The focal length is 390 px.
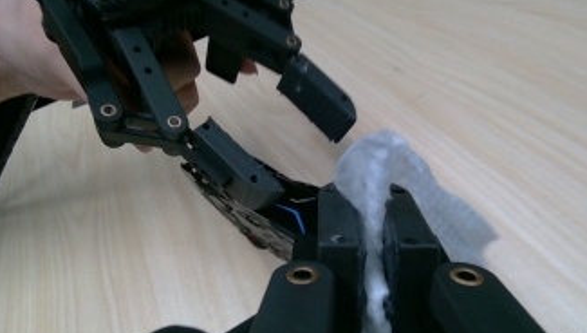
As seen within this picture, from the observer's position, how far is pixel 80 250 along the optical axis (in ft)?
0.890

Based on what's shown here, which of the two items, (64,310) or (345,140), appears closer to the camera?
(64,310)

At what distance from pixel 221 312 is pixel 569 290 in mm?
172

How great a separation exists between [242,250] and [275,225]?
7.1 cm

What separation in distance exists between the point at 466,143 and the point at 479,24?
6.49 inches

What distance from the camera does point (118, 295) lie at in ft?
0.773

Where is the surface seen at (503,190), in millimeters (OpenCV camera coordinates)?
(121, 14, 218)

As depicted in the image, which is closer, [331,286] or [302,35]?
[331,286]

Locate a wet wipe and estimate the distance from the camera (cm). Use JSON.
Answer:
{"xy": [372, 167], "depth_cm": 9.1}

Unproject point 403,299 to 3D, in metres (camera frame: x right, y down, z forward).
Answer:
(0.021, 0.026, 0.073)

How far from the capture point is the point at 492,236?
0.199 metres

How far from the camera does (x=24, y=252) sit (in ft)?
0.929

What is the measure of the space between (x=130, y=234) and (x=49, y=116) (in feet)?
0.763

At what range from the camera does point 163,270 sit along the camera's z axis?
0.788 ft

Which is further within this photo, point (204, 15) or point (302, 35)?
point (302, 35)

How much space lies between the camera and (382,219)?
88mm

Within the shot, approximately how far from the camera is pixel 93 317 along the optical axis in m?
0.229

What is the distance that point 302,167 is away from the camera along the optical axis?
275 mm
